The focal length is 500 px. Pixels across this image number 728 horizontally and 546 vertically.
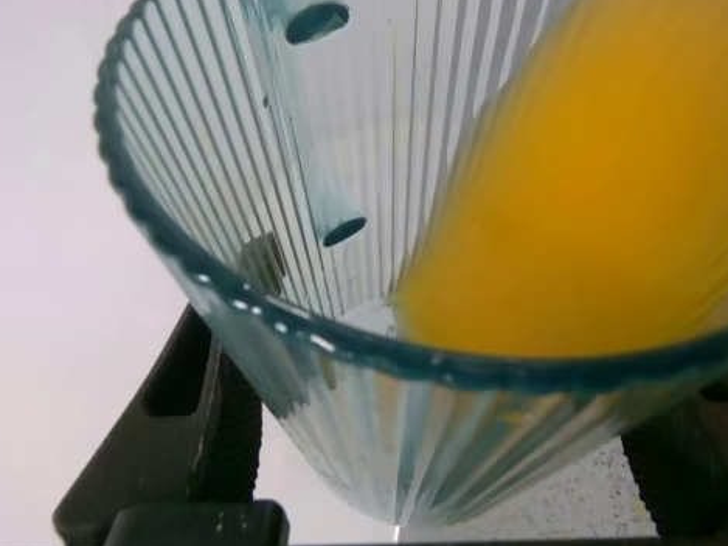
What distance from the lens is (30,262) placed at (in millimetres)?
345

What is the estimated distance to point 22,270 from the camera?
34.6 centimetres

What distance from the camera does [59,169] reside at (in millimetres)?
328

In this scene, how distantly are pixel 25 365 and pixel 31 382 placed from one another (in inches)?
0.52

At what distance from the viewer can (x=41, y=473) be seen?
0.379 m

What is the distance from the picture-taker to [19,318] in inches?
13.94

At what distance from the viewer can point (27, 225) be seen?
13.30 inches

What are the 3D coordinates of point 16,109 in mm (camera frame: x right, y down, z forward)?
(-213, -101, 315)

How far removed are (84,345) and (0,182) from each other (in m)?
0.120

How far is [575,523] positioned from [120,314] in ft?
1.059

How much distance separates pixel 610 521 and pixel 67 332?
36.3 centimetres

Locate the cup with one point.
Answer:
[320,382]

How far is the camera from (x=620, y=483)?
0.796 ft

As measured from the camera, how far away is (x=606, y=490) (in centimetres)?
25.2

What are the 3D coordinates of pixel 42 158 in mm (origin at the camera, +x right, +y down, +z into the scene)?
(-203, -72, 325)
